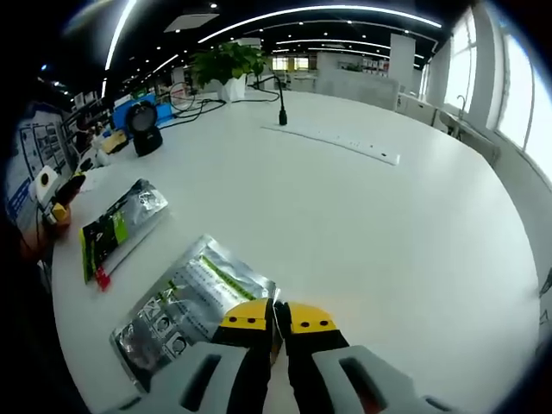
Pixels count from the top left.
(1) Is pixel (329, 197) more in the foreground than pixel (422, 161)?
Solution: Yes
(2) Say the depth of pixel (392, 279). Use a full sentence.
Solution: Seen from the camera, pixel (392, 279) lies at a depth of 13.0 centimeters.
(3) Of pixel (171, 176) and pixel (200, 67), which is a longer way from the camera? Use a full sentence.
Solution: Comparing pixel (200, 67) and pixel (171, 176), the more distant object is pixel (200, 67).
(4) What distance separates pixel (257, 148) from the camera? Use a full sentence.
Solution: The z-distance from the camera to pixel (257, 148) is 29.9 centimeters.
